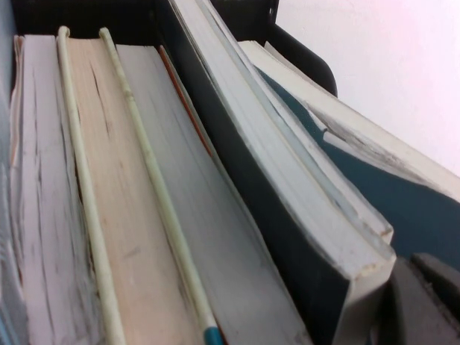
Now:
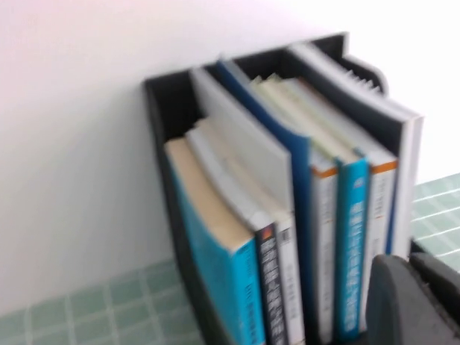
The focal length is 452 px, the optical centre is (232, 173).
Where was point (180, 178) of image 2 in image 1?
out of view
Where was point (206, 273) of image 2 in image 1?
out of view
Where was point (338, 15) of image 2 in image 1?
out of view
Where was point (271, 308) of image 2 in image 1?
out of view
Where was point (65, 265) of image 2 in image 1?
out of view
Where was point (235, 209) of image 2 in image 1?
out of view
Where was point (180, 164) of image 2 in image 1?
out of view
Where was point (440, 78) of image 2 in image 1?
[394, 104]
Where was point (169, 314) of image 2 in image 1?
out of view
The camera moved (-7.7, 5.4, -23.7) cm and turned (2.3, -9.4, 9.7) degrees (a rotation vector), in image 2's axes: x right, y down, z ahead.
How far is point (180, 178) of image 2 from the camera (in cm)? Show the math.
Match in image 1: out of view, so can't triangulate
Depth ~ 40.5 cm
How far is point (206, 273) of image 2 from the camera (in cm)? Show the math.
Match in image 1: out of view, so can't triangulate
Depth ~ 42.7 cm
